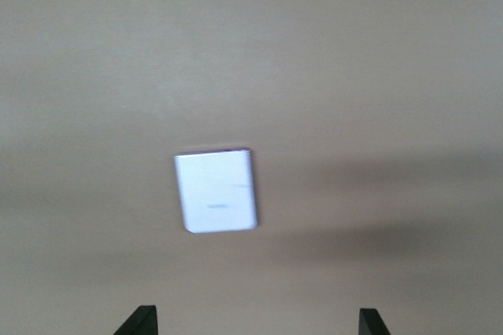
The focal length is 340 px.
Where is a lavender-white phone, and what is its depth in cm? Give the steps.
Pixel: (217, 190)
Edge pixels: (212, 151), (220, 232)
Apparent size = sqrt((220 - 212)^2 + (232 - 151)^2) = 81 px
True size: about 8.8 cm
Distance = focal length * true size / apparent size = 340 * 8.8 / 81 = 36.9 cm
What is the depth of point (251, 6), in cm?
32.8
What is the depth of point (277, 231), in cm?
38.0
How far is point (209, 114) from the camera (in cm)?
35.3
